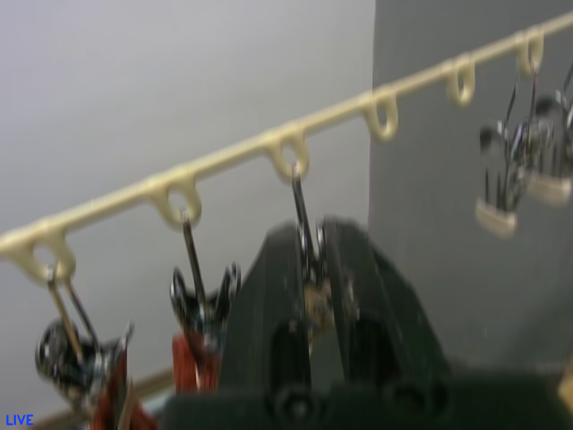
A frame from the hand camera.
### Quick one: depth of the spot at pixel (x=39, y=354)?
13.0 cm

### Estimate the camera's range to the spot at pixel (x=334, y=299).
7.4 cm

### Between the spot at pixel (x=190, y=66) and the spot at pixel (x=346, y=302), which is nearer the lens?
The spot at pixel (x=346, y=302)

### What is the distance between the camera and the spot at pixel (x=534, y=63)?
17.4 cm

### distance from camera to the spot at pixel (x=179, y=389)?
13.9 cm

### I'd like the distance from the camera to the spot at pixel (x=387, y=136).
14.5 cm

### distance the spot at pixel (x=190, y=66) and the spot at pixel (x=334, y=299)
76.8 cm

